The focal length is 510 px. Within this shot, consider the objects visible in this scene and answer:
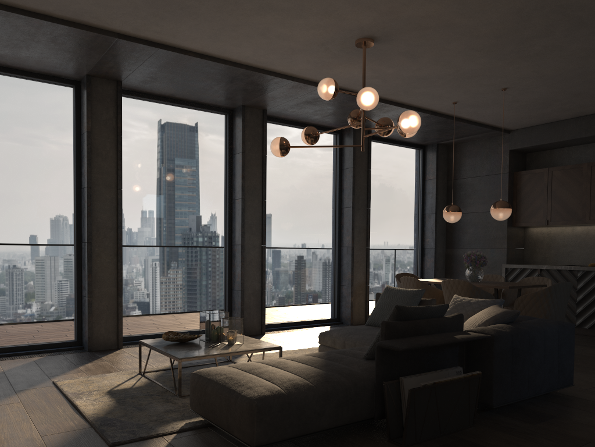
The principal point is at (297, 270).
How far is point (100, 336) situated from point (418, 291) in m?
3.50

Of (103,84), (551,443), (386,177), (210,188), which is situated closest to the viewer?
(551,443)

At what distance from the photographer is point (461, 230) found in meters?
8.84

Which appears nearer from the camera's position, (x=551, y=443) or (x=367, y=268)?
(x=551, y=443)

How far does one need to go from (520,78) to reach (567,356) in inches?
128

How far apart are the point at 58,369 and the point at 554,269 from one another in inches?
259

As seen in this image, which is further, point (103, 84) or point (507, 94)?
point (507, 94)

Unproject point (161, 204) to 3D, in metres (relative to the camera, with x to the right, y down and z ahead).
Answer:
(-1.68, -0.83, 6.37)

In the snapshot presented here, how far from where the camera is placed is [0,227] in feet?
17.6

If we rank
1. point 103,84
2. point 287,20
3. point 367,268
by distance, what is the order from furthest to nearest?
point 367,268
point 103,84
point 287,20

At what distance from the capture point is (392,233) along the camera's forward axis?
8.72m

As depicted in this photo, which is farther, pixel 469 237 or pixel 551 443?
pixel 469 237

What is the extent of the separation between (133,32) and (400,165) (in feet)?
17.4

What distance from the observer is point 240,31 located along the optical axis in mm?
4526

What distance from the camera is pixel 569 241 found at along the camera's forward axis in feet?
25.7

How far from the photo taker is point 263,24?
437 cm

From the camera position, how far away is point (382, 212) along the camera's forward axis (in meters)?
8.57

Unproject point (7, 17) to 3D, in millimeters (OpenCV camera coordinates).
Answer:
(-2369, -2060, 4188)

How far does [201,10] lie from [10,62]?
239 centimetres

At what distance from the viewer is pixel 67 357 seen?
5.37 m

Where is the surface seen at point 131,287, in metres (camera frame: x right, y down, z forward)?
(-2.00, 0.20, 6.19)

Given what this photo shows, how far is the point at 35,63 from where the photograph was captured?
521 cm

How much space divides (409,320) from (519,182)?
18.7ft
